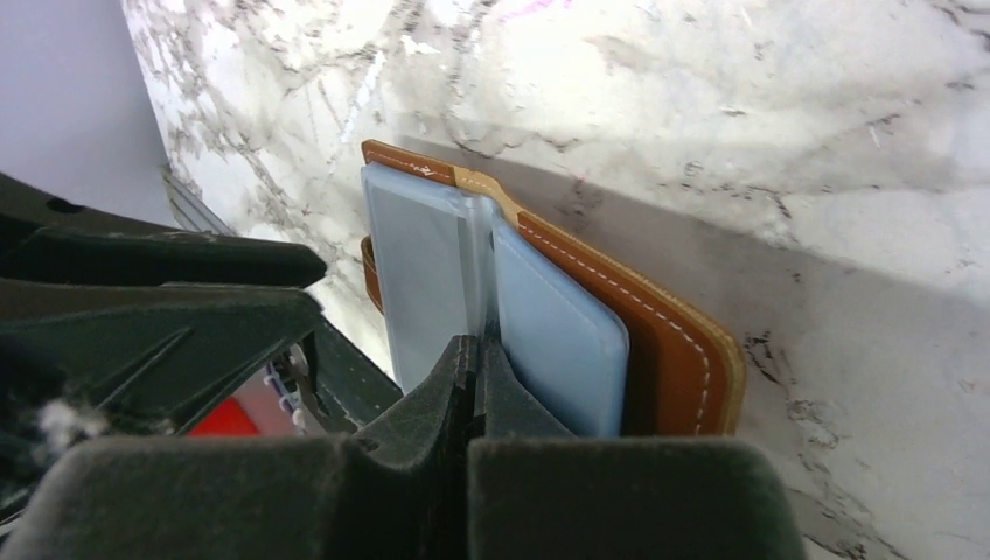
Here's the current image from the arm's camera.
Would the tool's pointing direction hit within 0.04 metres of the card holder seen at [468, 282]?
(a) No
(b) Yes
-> (b) Yes
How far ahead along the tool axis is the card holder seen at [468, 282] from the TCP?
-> 0.011 metres.
